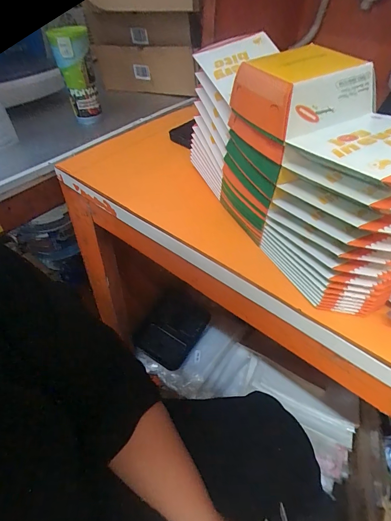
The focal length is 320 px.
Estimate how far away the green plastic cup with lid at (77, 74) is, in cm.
63.1
